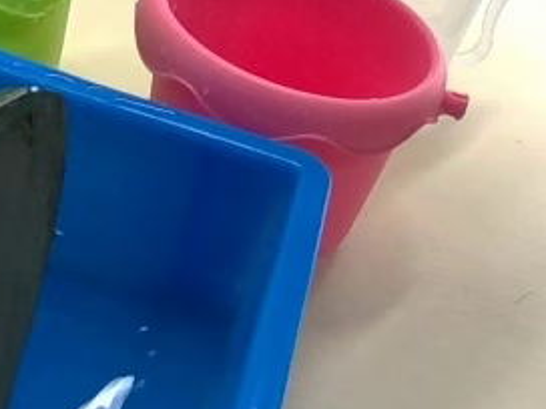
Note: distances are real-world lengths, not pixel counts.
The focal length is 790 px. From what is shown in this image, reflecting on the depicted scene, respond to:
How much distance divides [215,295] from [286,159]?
0.06 meters

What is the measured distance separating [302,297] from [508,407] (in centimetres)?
12.9

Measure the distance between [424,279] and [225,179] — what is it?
5.02 inches

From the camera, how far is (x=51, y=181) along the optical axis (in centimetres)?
9.6

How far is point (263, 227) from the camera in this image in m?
0.24

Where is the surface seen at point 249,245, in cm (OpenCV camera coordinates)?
(-0.7, 1.2, 24.6)

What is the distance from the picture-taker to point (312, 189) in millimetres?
227

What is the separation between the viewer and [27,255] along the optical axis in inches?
3.37

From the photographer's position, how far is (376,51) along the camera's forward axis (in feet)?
1.05

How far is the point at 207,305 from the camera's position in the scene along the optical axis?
262 mm

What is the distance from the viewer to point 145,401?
23.3 centimetres

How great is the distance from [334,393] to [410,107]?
9.9 cm

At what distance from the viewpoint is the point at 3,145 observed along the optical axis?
0.251 ft

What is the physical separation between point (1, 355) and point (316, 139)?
176 millimetres

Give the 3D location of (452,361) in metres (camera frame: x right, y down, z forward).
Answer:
(0.067, 0.059, 0.299)

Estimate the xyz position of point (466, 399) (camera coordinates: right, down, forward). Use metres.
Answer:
(0.069, 0.070, 0.286)

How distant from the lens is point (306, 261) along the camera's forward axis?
20.8 centimetres
